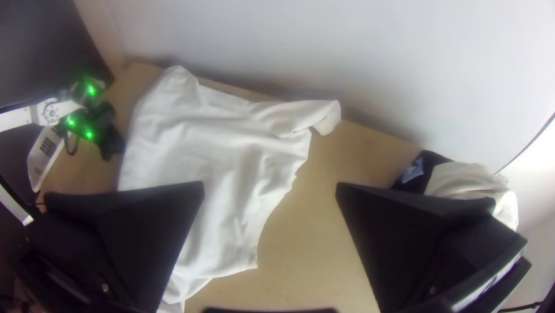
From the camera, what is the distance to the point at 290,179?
15.93 inches

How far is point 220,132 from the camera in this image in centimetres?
47.9

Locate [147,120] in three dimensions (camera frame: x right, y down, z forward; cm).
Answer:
(-34.0, -8.7, 47.7)

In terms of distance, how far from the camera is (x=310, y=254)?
357mm

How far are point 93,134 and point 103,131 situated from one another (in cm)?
2.7

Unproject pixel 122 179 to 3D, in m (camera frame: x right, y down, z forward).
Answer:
(-0.373, 0.068, 0.419)

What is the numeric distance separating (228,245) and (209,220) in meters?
0.059

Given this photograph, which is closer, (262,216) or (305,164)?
(262,216)

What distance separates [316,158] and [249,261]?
24.8 centimetres

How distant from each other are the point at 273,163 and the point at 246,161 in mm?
57

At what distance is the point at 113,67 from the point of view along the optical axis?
1157 millimetres

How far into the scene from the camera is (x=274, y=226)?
0.385 meters

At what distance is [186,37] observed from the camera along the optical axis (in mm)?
623

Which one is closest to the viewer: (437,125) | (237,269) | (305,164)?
(237,269)

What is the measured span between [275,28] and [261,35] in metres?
0.053

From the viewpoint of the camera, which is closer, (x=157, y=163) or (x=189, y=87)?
(x=157, y=163)

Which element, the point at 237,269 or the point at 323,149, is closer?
the point at 237,269

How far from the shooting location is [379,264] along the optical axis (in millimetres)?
68

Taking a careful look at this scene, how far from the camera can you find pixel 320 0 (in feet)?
1.217

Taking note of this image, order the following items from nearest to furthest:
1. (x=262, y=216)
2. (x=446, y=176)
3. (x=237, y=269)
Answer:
(x=446, y=176) → (x=237, y=269) → (x=262, y=216)

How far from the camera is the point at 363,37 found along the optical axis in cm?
40.8

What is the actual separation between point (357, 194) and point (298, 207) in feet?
1.062

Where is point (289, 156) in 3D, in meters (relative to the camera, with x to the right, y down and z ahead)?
(0.025, 0.001, 0.435)
